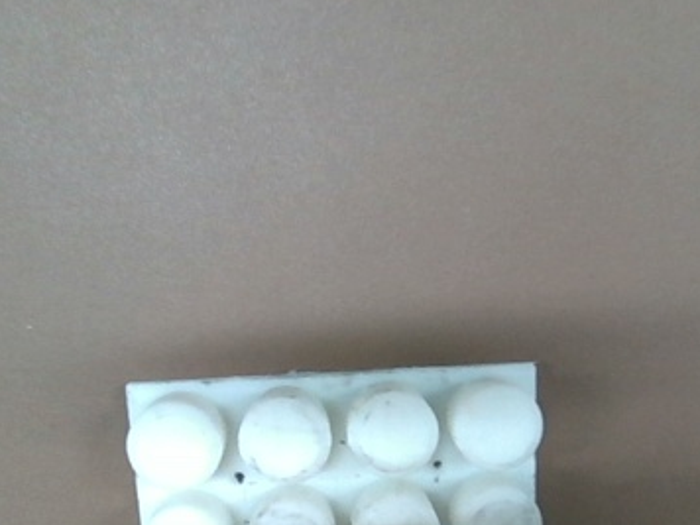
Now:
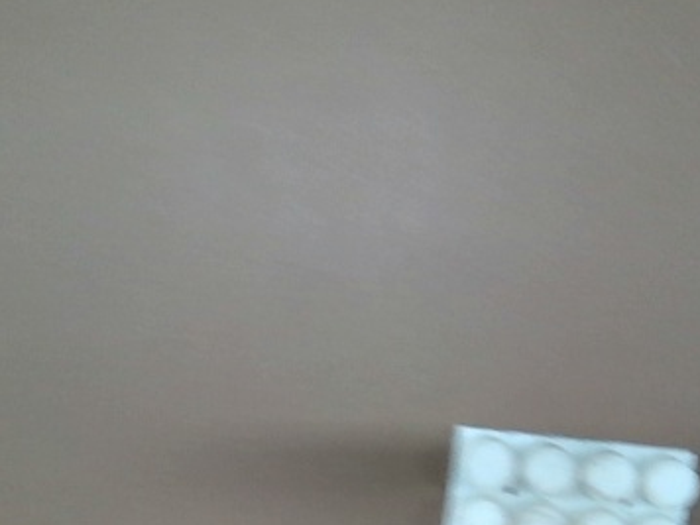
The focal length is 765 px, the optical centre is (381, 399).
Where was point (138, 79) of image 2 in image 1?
out of view
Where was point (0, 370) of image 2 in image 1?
out of view
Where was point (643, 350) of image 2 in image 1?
[421, 206]
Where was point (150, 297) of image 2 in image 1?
out of view
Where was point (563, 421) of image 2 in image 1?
[305, 348]
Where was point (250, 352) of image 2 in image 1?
out of view
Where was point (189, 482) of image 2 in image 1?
out of view
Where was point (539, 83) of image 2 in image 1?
out of view
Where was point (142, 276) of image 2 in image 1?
out of view
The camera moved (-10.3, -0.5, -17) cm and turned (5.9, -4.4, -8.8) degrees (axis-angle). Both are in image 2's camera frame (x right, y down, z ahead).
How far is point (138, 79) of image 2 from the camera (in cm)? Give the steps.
In image 1: out of view, so can't triangulate
Estimated depth ≈ 39.0 cm
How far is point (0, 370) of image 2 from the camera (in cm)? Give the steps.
In image 1: out of view, so can't triangulate
Estimated depth ≈ 41.1 cm
